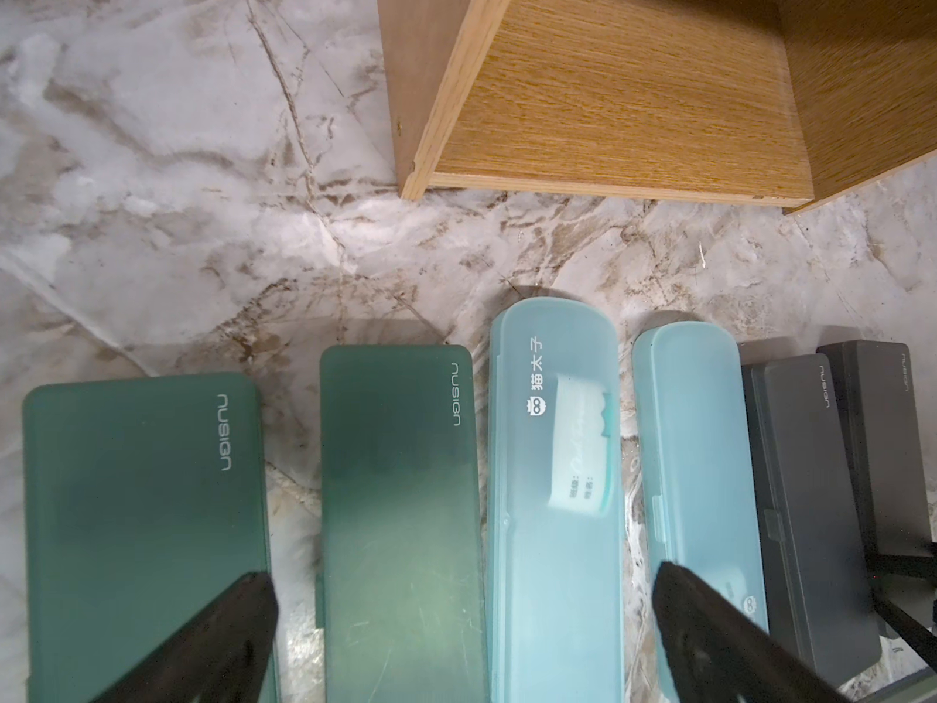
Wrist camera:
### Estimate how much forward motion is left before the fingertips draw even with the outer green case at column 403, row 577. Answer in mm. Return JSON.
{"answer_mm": 48}

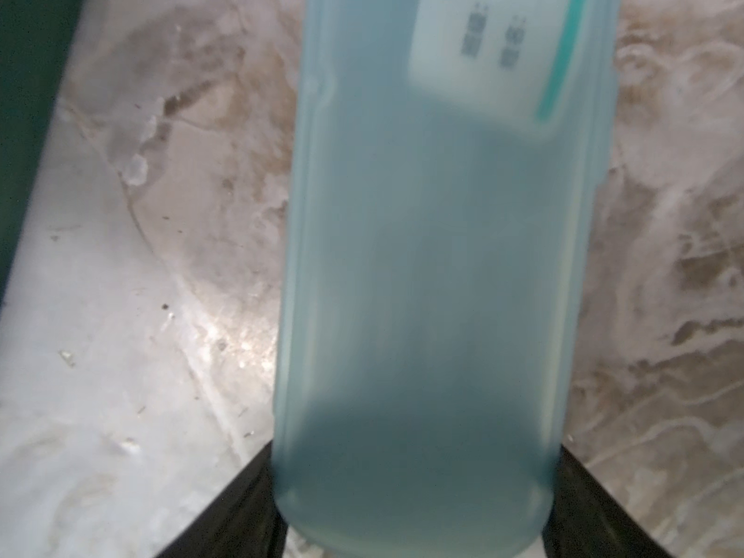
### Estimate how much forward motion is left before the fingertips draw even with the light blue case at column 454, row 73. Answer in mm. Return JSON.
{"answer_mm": 35}

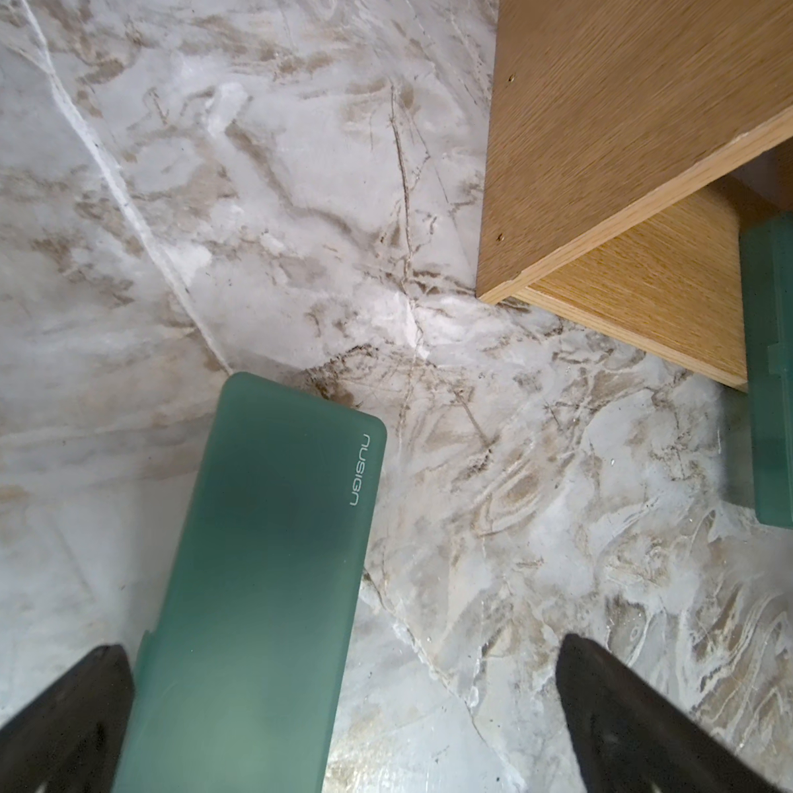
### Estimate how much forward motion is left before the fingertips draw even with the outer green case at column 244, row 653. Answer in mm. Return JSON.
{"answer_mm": 33}

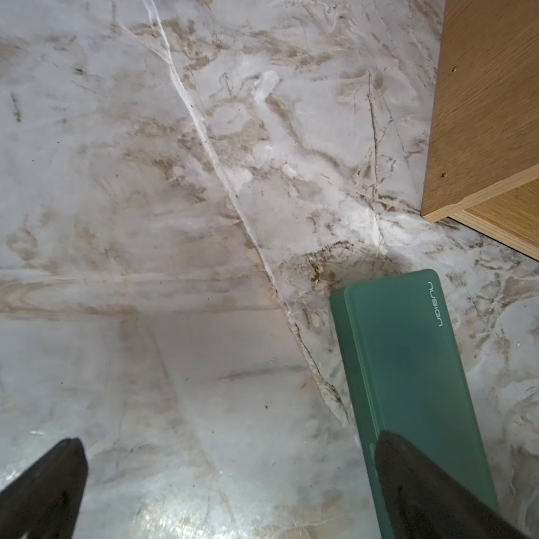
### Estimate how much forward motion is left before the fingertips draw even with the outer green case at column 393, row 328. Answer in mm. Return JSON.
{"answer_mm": 86}

